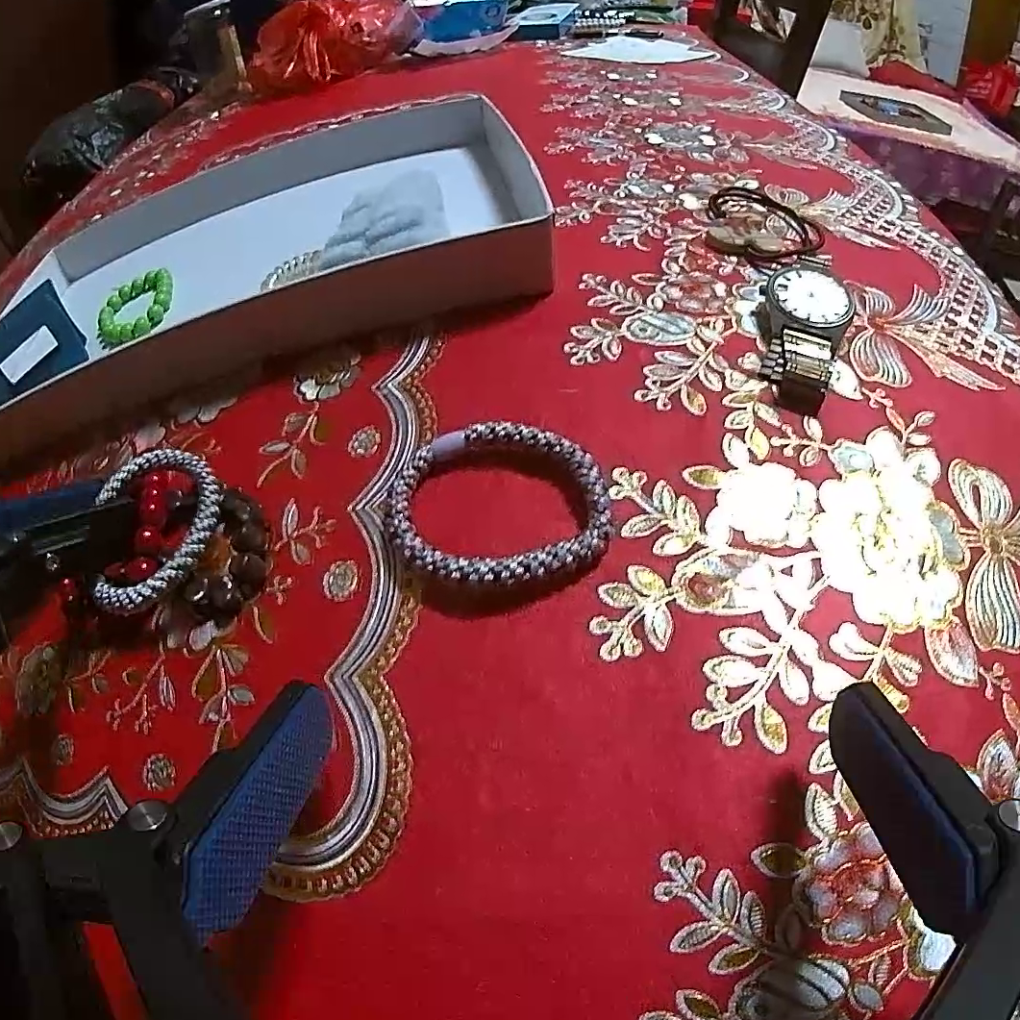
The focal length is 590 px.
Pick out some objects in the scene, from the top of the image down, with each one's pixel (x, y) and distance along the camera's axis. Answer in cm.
black cord bracelet: [725, 203]; 26.8 cm
silver wristwatch: [805, 313]; 19.5 cm
green bead bracelet: [111, 333]; 22.5 cm
brown bead bracelet: [219, 598]; 14.3 cm

